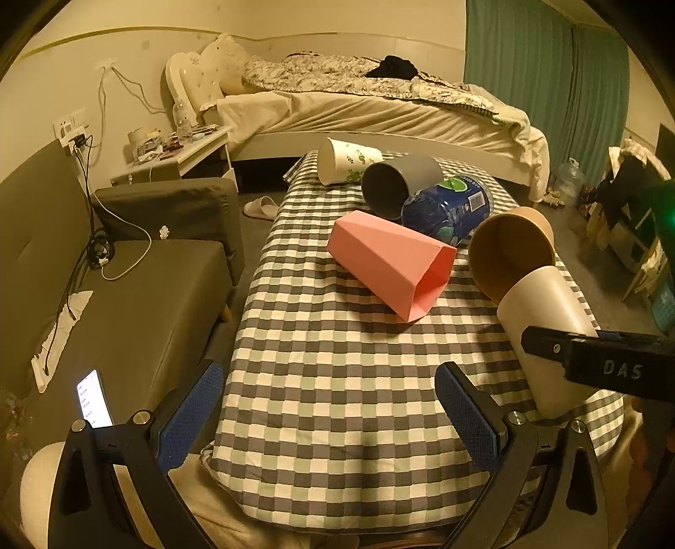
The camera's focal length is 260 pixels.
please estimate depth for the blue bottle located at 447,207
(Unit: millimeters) about 213 mm
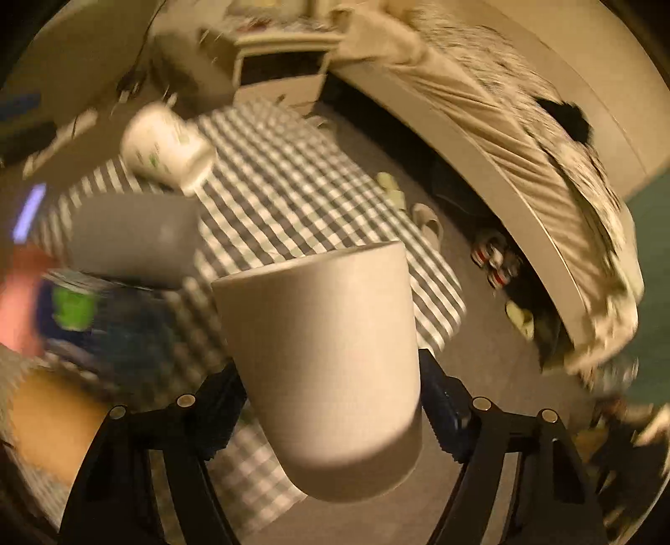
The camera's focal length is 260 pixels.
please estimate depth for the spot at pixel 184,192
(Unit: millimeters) about 202 mm
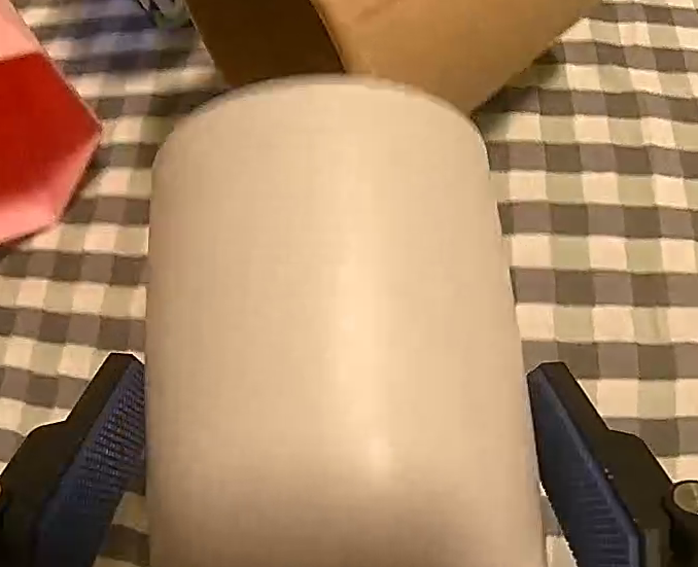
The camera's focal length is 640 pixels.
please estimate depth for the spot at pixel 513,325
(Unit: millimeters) about 106 mm
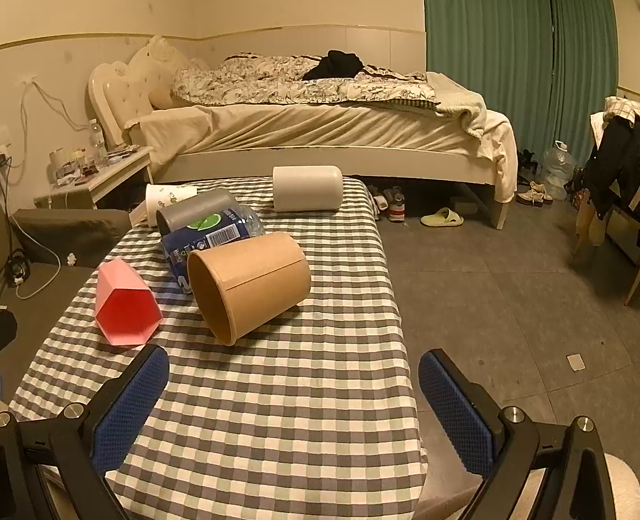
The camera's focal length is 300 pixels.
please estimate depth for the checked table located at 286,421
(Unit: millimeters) about 201 mm
